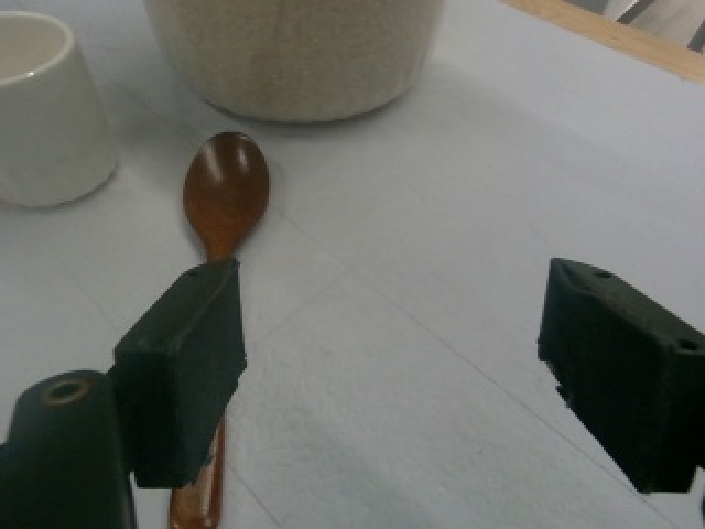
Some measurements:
How far does the camera sit from the surface at column 430, row 322 (millimeters)? A rough figure will do. Tell me briefly. Depth: 207 millimetres.
Depth estimate for the surface at column 523, row 426, please. Answer in millimeters. A rough figure will do. Tell me briefly. I'd estimate 182 millimetres.
depth from camera for the surface at column 668, row 463
Answer in millimeters. A rough figure will do. Tell me briefly. That's 72 millimetres.
Which one is less deep in the scene, the surface at column 408, row 400 or the surface at column 640, row 340? Tell me briefly. Looks like the surface at column 640, row 340.
depth check: the surface at column 316, row 122 beyond the surface at column 395, row 419? Write 1 for yes and 0 for no. 1
